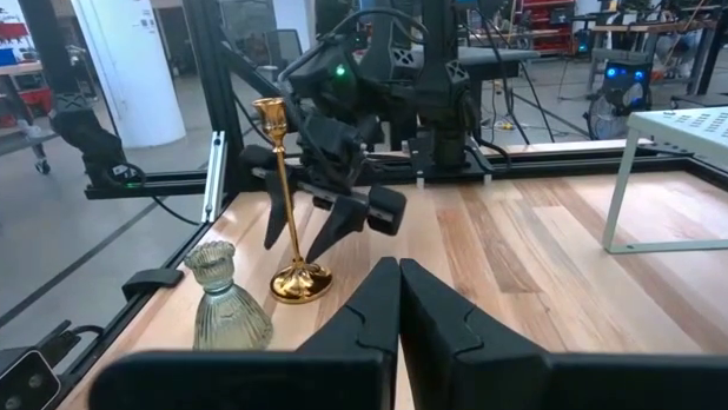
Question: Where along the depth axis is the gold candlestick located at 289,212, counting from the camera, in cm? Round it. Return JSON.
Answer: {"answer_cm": 38}

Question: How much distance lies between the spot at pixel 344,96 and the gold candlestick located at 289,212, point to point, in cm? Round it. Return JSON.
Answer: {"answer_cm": 14}

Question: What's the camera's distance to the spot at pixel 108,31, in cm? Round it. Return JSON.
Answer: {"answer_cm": 300}

